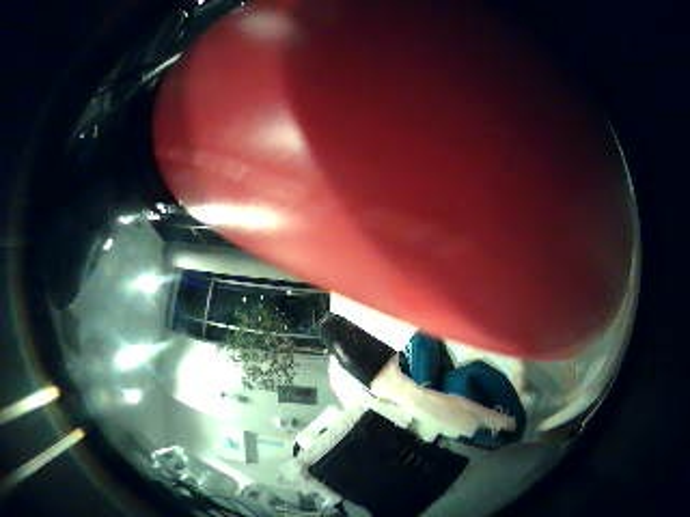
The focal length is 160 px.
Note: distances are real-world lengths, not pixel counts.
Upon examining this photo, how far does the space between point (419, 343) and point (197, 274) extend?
5.039 m

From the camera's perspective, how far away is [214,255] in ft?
8.786

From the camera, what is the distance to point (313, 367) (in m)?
2.788

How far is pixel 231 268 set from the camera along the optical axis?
2739 millimetres

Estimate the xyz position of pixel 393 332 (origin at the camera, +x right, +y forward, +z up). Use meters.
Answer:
(0.120, 0.357, -0.187)

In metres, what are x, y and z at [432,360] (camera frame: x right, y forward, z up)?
(0.114, 0.169, -0.137)

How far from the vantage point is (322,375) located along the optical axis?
2.709m

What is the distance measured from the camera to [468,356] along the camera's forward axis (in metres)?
0.150

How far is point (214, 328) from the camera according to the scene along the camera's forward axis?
2945 mm

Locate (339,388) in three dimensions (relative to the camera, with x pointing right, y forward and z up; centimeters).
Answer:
(-2.2, 78.5, -79.2)

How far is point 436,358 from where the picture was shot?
17.1 centimetres

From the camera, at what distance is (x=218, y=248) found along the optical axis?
271.4cm

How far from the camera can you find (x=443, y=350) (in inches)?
7.50
